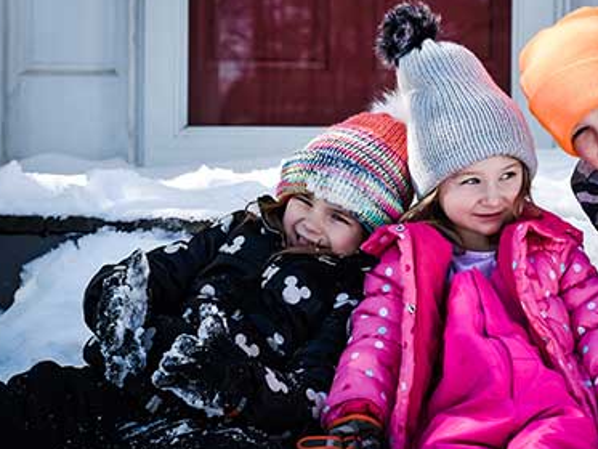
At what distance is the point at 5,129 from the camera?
17.7ft

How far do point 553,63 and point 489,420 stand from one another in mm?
726

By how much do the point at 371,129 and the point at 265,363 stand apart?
565 millimetres

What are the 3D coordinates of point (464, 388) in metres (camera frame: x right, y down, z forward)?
(0.30, 0.30, 2.59)

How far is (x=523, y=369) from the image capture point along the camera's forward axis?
257 cm

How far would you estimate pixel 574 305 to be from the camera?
8.99 feet

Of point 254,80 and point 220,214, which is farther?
point 254,80

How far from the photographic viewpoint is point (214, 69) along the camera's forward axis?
5.40 m

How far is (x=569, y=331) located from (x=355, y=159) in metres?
0.57

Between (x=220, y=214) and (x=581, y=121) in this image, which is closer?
(x=581, y=121)

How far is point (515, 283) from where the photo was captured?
2.71 m

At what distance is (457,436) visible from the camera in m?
2.48

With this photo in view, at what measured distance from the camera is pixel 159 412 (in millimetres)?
2666

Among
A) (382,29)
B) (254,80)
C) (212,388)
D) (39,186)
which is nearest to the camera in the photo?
(212,388)

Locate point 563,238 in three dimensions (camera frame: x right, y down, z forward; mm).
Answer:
(513, 27, 2769)

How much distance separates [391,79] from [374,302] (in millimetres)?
2686

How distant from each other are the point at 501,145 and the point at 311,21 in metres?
2.65

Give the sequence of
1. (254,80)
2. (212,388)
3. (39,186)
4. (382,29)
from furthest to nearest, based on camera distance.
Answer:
(254,80) → (39,186) → (382,29) → (212,388)

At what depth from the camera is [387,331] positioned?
269 cm

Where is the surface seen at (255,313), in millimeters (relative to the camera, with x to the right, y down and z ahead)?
(-85, 175, 2850)

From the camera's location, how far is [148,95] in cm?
528

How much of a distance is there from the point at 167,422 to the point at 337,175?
63 cm

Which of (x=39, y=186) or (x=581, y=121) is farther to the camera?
(x=39, y=186)
